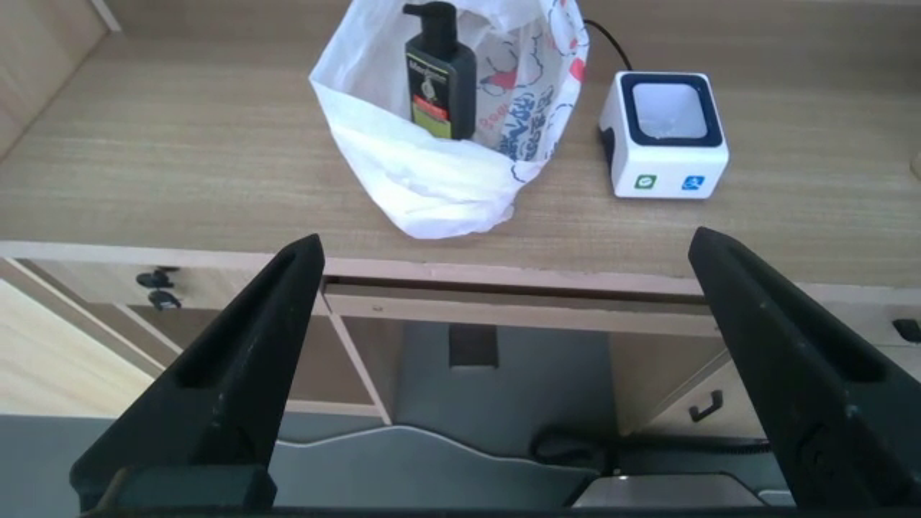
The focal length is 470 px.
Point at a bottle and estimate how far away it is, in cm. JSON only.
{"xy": [439, 56], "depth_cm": 40.6}
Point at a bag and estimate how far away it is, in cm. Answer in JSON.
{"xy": [442, 184], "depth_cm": 38.5}
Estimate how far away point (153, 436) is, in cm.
7.2
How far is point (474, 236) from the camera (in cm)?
42.4
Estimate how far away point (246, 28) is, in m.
0.596
